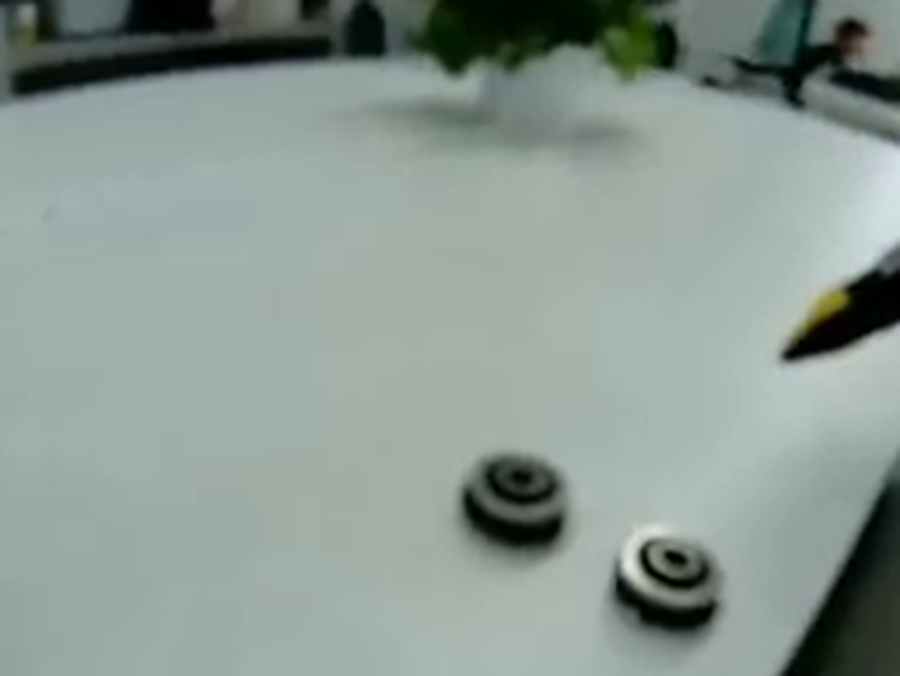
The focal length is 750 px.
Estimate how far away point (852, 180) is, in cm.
109.3
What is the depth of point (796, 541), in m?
0.319
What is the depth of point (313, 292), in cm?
46.5
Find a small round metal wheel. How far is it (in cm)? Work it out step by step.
Pixel: (516, 492)
Edges: (464, 500), (565, 500)
Span in pixels = 565 - 464 = 101 px
Actual span ≈ 4.1 cm
Depth = focal length * actual span / span in pixels = 750 * 4.1 / 101 = 30.4 cm
